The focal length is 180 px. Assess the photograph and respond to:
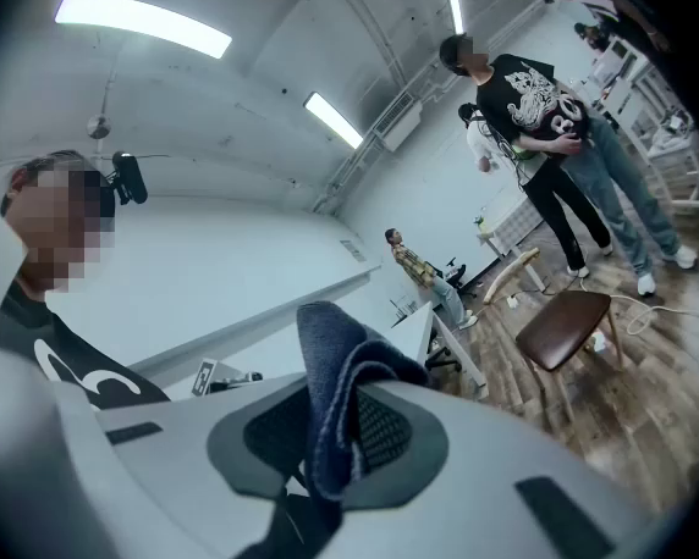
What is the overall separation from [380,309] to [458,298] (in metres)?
1.166

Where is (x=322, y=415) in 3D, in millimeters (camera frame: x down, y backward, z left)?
(67, -78, 13)

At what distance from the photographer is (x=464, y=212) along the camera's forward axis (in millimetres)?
2995

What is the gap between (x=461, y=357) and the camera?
1.142m

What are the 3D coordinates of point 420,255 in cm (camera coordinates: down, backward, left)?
(-46.8, -351.7, -139.8)

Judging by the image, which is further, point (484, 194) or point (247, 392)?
point (484, 194)

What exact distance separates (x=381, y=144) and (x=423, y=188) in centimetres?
122.3

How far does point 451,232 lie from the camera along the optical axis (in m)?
3.176

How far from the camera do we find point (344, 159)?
10.065 ft

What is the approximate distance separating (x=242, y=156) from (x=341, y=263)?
1961mm

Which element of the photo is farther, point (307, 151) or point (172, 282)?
point (307, 151)

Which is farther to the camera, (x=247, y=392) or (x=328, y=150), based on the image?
(x=328, y=150)

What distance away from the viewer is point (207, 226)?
4.775 ft

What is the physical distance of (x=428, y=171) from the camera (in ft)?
10.263

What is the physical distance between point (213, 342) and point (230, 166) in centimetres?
185.0

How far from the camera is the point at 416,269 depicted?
2326mm

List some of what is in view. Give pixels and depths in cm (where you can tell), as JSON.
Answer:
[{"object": "cloth", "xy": [333, 375], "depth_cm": 8.2}, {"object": "chair", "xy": [570, 317]}]

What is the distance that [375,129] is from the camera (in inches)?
105.71
